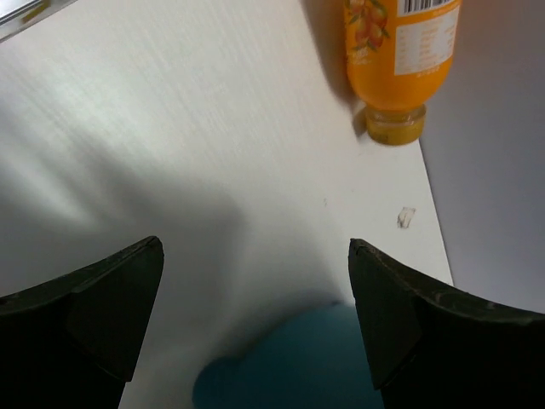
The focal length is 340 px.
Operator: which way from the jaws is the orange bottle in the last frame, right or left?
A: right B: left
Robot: A
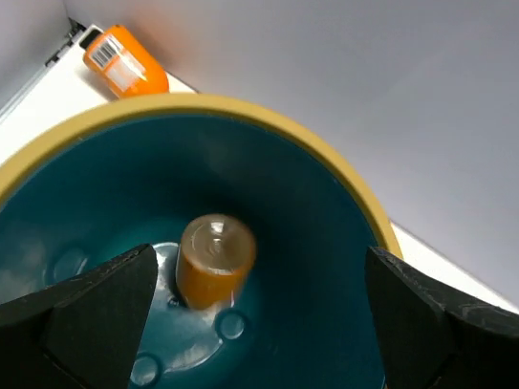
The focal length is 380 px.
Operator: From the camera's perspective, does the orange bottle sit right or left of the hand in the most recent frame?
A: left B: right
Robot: A
